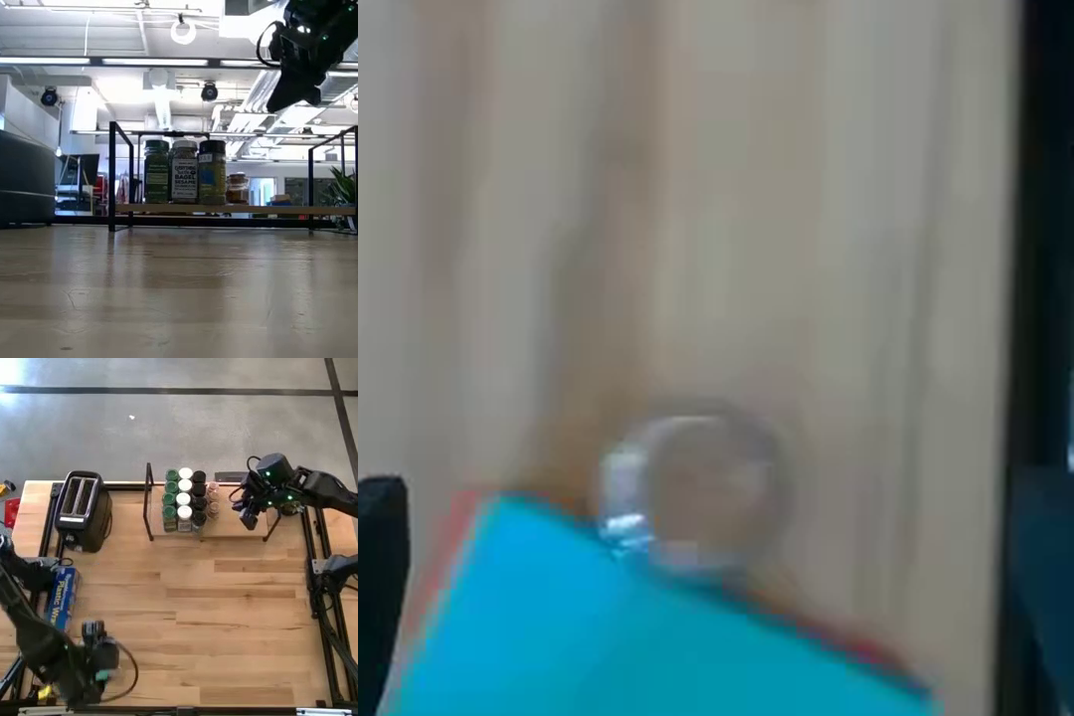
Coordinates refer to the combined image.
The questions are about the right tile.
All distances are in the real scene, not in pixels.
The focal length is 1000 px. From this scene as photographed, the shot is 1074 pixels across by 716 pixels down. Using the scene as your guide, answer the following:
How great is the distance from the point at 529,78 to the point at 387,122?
0.135 ft

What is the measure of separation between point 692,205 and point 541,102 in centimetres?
5.1

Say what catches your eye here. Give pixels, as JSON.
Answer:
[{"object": "small clear lid", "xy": [689, 482]}]

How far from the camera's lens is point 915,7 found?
0.286m

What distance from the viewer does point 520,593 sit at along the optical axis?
255 mm

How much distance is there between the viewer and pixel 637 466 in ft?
0.897

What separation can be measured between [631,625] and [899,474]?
8.5 cm

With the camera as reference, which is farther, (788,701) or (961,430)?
(961,430)

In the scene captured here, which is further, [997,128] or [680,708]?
[997,128]

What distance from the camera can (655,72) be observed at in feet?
0.908

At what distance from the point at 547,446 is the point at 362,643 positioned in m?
0.183

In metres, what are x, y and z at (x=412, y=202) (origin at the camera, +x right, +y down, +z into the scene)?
(-0.084, -0.043, 0.268)

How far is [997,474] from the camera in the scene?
0.288m

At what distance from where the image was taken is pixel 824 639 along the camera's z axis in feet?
0.919

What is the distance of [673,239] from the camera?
27.7cm

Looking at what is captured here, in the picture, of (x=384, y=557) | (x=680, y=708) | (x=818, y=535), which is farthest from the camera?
(x=818, y=535)

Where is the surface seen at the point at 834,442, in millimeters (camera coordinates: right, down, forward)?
(32, 23, 282)

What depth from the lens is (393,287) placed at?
267 mm
